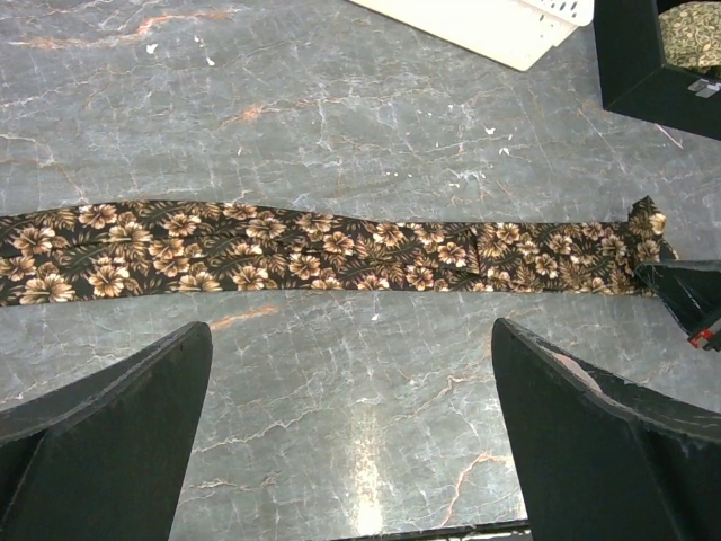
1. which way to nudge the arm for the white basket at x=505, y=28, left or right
right
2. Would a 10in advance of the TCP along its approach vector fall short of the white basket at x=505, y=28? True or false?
True.
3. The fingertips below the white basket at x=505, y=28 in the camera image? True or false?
True.
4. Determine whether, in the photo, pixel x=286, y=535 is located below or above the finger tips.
Below.
